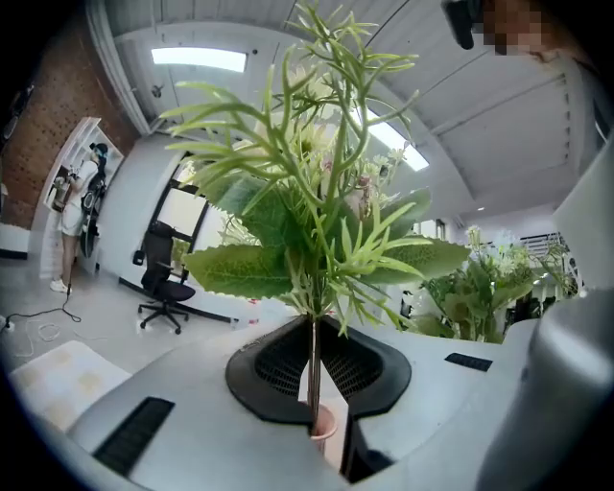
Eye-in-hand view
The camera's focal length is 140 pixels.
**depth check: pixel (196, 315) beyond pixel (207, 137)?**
no

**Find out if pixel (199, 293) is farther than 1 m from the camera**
yes

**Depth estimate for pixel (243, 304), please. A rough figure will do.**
around 1.8 m

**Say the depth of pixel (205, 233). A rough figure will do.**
around 2.1 m

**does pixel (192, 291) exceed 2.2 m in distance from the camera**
no

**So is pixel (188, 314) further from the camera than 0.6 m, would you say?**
yes

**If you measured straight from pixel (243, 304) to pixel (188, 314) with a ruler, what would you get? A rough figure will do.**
around 0.8 m

